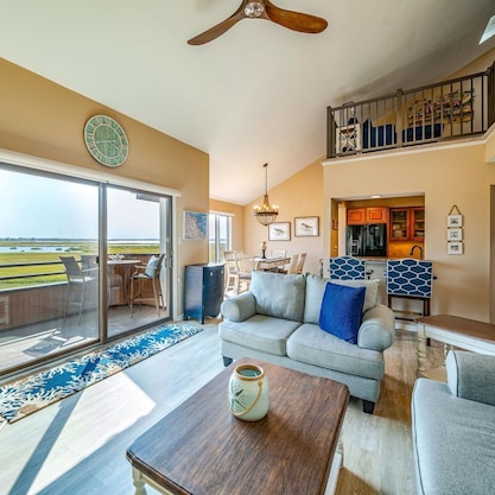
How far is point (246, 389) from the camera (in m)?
1.276
